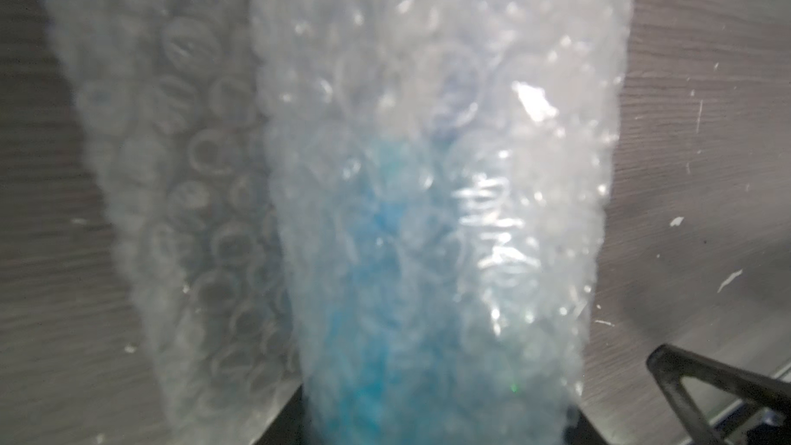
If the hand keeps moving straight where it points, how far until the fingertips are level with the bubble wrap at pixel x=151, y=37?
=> 1.0cm
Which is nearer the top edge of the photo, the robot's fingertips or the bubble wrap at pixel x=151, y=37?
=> The bubble wrap at pixel x=151, y=37
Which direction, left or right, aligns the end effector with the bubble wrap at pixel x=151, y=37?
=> Left
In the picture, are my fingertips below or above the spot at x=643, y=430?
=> Above
